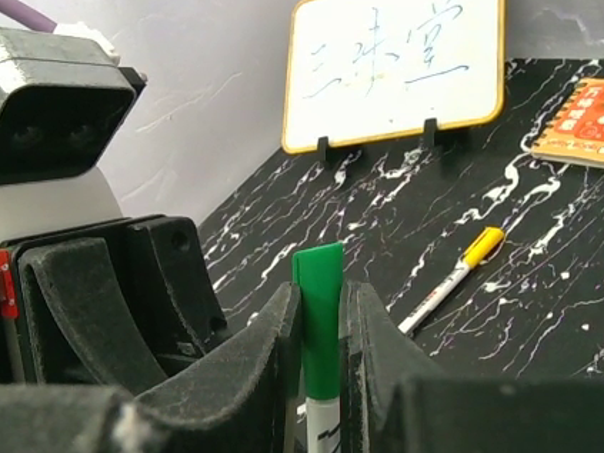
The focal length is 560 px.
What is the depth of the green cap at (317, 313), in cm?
15.1
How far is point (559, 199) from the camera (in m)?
0.467
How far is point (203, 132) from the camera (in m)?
0.772
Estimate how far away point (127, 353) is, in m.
0.161
